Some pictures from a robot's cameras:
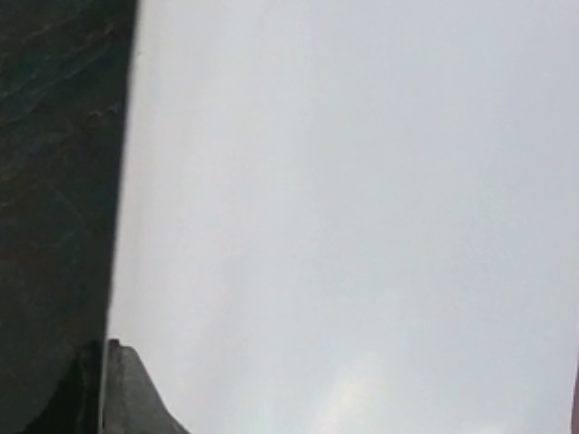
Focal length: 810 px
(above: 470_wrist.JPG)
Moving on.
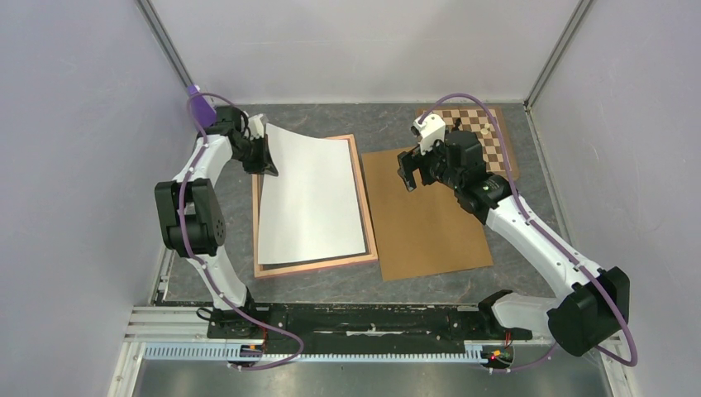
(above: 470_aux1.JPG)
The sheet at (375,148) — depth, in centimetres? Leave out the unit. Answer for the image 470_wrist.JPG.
27.4

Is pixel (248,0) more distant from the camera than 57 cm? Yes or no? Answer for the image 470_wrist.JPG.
No

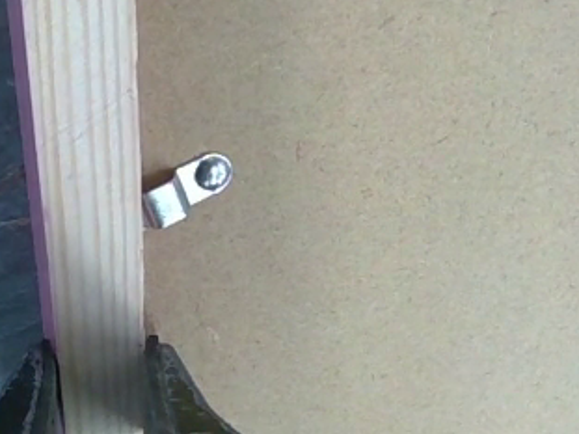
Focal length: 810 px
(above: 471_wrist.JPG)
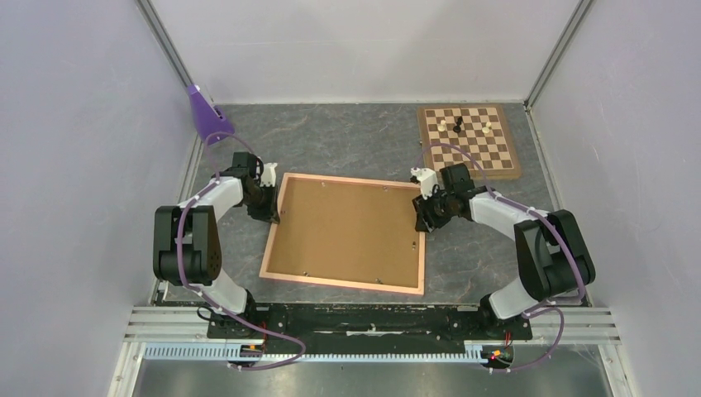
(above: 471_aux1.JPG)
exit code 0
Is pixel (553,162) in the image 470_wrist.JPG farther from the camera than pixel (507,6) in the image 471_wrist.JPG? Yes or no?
Yes

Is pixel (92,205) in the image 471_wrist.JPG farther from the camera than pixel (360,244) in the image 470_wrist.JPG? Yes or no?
No

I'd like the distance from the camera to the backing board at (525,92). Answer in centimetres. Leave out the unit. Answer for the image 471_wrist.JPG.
16.4

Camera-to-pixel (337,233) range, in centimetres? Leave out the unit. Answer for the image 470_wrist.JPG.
27.8

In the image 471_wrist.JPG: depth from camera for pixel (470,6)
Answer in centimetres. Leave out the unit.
15.0

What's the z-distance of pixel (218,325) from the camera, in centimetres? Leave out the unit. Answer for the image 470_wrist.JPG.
26.3

